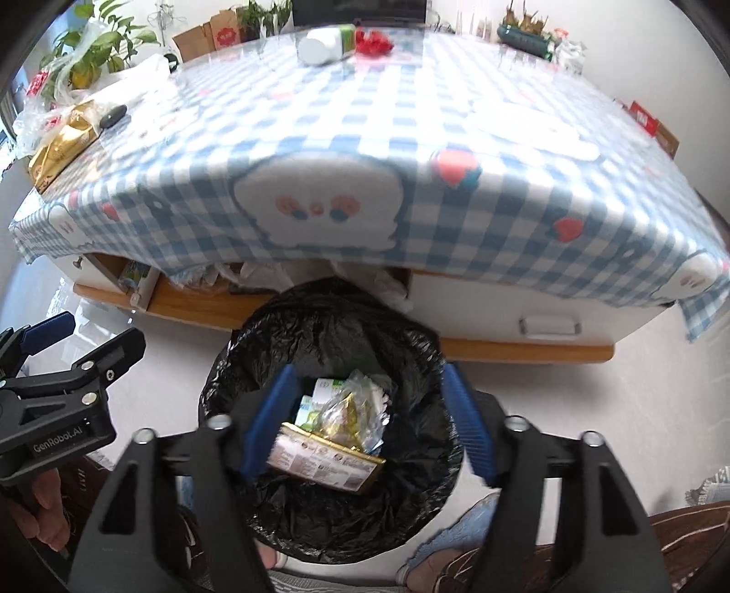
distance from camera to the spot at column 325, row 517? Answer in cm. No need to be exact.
25 cm.
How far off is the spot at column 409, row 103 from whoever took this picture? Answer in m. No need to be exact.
0.16 m.
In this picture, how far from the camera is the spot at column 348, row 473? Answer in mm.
318 mm.
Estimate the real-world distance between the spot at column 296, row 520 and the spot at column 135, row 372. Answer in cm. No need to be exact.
60 cm.
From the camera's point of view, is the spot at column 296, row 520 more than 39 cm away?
No.
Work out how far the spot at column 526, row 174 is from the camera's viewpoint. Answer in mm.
122 mm.
